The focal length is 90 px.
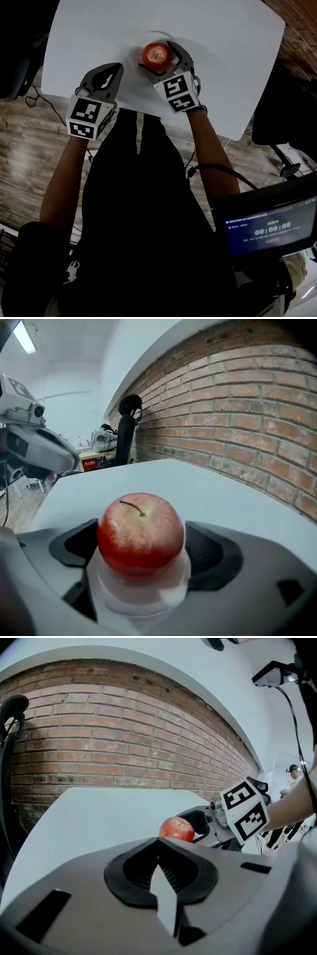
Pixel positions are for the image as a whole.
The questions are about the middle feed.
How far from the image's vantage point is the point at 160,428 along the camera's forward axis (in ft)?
1.984

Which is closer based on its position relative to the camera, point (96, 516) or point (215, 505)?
point (96, 516)

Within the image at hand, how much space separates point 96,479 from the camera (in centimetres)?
28.2

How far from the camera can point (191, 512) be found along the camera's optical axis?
194 mm

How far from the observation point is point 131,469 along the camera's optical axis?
37.8 centimetres

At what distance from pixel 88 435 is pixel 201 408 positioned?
2309 millimetres

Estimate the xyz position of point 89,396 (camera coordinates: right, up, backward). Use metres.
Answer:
(-1.457, 1.858, -1.337)

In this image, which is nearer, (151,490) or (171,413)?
(151,490)

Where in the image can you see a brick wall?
(269, 424)

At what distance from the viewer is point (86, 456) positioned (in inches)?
31.91

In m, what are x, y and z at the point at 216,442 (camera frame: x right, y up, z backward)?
(0.247, 0.144, -0.359)

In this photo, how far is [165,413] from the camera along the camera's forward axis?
1.744ft

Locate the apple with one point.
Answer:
(140, 532)

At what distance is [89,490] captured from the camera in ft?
0.734

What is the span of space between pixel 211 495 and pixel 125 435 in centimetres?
50.2

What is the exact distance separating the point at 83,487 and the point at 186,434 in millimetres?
513

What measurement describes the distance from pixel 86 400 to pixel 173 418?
2.307 m

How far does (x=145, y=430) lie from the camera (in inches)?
29.25

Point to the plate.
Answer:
[139,594]

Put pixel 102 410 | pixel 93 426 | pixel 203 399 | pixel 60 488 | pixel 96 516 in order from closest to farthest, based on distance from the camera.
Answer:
pixel 96 516, pixel 60 488, pixel 203 399, pixel 102 410, pixel 93 426
